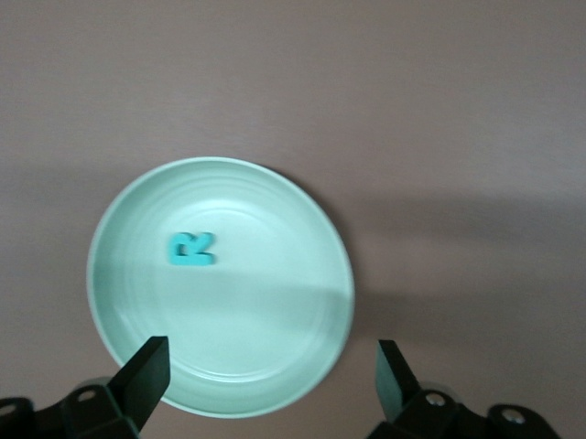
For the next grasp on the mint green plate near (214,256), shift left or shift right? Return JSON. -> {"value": "left"}
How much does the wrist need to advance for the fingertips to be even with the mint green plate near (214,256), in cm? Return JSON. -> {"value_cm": 11.7}
